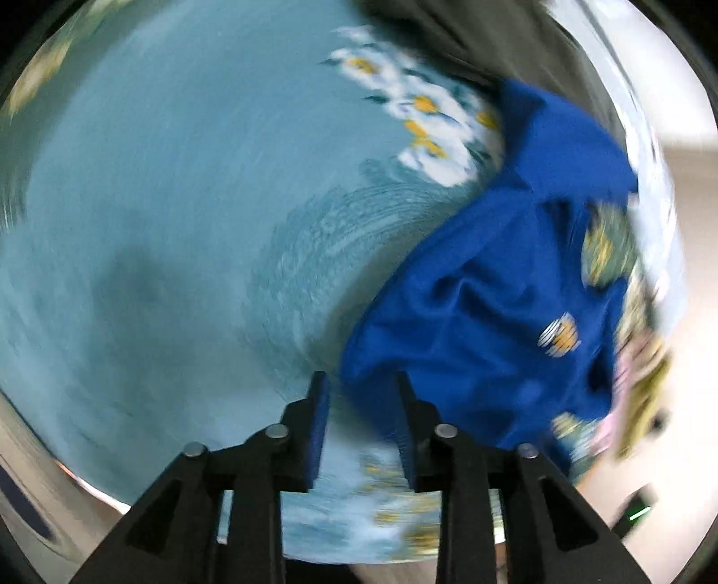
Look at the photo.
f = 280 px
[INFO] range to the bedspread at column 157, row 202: 0.14 m
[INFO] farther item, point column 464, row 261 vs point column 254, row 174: Point column 464, row 261
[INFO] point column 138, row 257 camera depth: 0.14 m
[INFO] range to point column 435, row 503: 0.27 m
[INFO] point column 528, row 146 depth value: 0.18 m
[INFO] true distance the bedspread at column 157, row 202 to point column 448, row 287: 0.21 m
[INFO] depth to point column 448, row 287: 0.18 m
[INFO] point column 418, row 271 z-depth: 0.17 m
